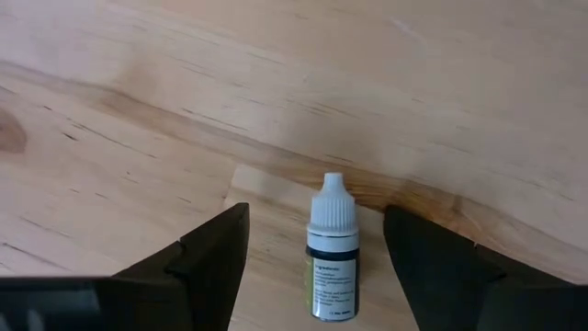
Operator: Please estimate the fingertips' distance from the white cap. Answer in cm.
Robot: 1.0 cm.
